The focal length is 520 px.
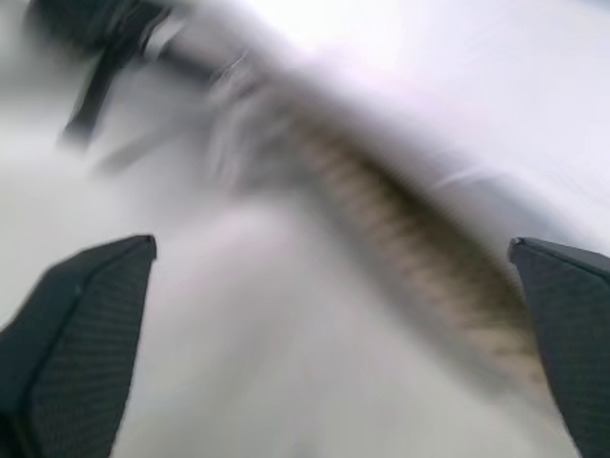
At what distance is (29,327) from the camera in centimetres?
6.3

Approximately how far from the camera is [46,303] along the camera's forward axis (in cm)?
6.7

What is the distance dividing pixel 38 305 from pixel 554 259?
79 mm

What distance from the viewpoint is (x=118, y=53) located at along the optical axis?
236 millimetres

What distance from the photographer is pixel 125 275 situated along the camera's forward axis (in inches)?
3.33

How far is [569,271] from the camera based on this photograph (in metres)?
0.082

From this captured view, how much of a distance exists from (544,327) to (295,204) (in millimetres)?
169

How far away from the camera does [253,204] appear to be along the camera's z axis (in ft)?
0.819

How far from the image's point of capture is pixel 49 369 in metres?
0.060

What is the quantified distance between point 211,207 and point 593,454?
0.641 ft

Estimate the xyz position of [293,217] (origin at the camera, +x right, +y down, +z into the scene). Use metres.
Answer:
(-0.005, -0.005, 0.247)

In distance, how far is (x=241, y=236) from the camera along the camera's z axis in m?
0.236

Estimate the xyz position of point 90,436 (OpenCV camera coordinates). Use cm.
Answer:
(-2.9, 2.8, 7.0)

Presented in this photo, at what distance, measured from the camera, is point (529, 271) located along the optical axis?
0.317 ft

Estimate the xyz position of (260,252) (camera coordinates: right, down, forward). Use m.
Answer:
(-0.020, 0.010, 0.231)
